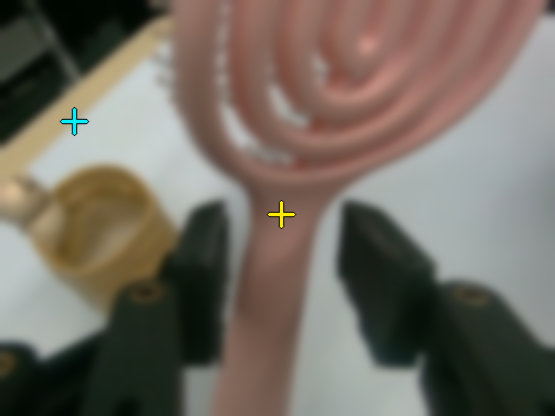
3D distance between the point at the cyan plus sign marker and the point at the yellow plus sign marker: 43 cm
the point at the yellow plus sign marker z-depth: 9 cm
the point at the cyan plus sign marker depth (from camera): 43 cm
